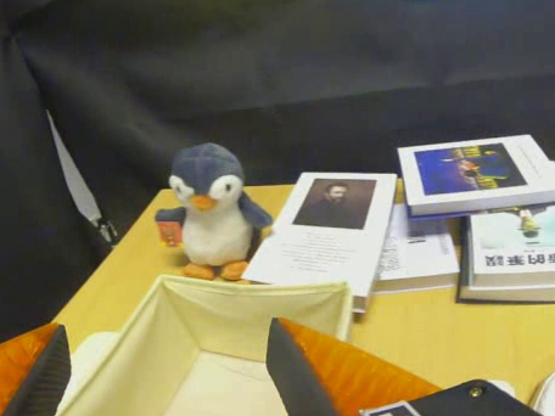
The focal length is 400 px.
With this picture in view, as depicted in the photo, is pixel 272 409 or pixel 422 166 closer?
pixel 272 409

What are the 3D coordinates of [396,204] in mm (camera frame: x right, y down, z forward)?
(193, -2, 628)

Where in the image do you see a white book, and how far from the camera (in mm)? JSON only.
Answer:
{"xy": [329, 232], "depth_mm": 561}

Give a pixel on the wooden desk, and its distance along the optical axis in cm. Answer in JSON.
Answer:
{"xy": [470, 339], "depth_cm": 42.2}

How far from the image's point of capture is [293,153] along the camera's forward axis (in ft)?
2.83

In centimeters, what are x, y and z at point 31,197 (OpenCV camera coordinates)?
(-62.1, -2.1, 87.8)

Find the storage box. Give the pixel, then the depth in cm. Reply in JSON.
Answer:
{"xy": [194, 403], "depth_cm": 41.8}

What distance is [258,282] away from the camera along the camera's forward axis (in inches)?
20.12

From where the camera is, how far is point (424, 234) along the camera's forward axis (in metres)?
0.56

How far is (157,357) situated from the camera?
0.39m

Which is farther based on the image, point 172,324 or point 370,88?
point 370,88

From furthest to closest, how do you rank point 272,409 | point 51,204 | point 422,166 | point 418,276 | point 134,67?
point 51,204 > point 134,67 > point 422,166 > point 418,276 > point 272,409

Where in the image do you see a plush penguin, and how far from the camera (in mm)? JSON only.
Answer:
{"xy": [213, 213], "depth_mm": 560}

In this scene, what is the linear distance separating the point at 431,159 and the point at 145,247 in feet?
1.76

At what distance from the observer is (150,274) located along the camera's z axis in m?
0.66

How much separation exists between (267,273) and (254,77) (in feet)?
1.54

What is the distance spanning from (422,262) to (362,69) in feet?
1.39

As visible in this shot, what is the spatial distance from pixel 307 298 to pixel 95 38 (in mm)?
800

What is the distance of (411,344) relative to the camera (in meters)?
0.44

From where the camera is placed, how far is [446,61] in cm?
65.7

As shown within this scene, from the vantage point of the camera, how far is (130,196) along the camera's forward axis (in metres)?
1.09
